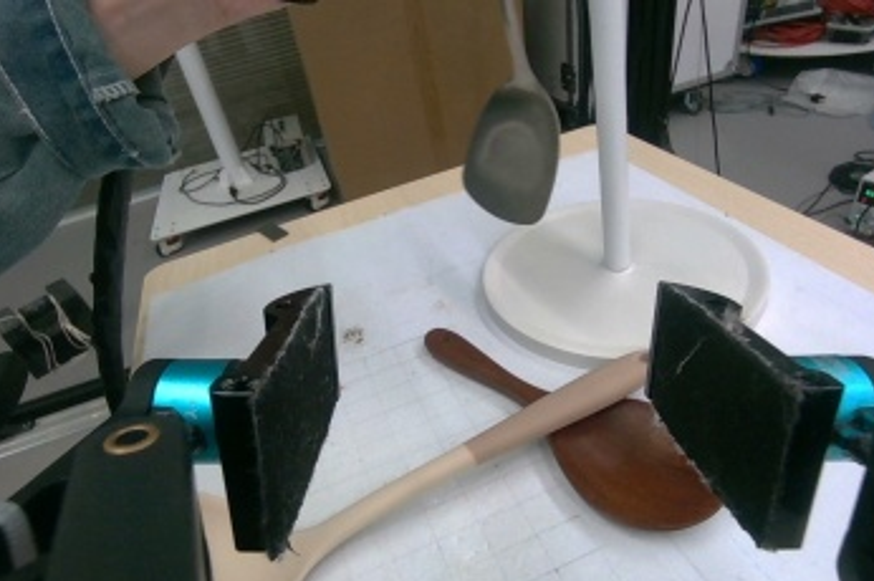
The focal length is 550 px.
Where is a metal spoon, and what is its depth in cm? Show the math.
Pixel: (514, 155)
Opposite edges: (486, 105), (558, 122)
Size in the image = sqrt((558 - 486)^2 + (122 - 105)^2) = 74 px
Physical size ≈ 4.1 cm
Depth = focal length * physical size / size in the image = 550 * 4.1 / 74 = 30.5 cm
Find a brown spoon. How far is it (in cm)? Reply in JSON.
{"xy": [632, 473], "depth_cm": 28.3}
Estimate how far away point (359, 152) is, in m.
1.918
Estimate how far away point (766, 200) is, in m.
0.507
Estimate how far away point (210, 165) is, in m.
2.510
